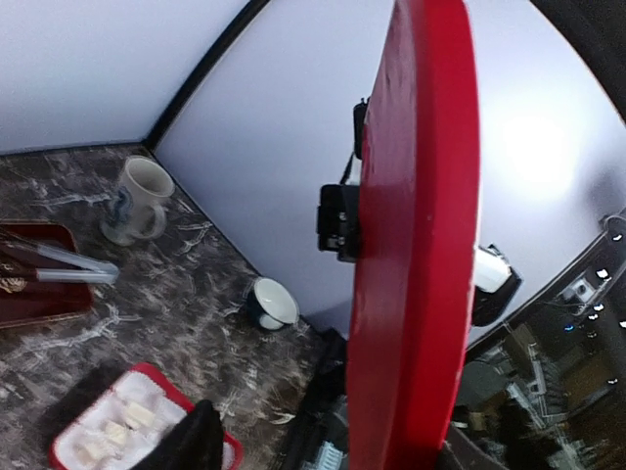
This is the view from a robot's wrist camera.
Query: What's the distance to point (486, 104) from the camera position in centimetres?
Result: 62.7
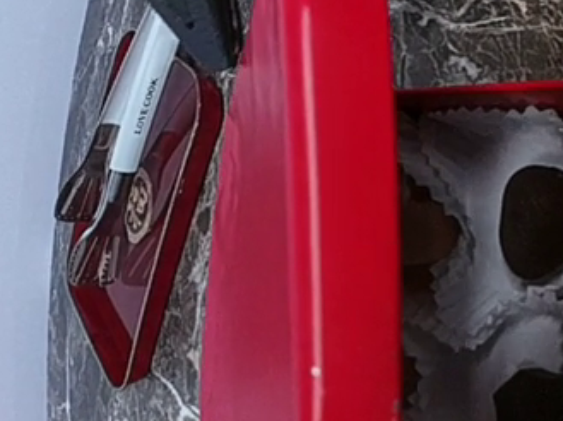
Query: What's the distance to point (93, 16) from the camera position in centimetres?
Result: 57.8
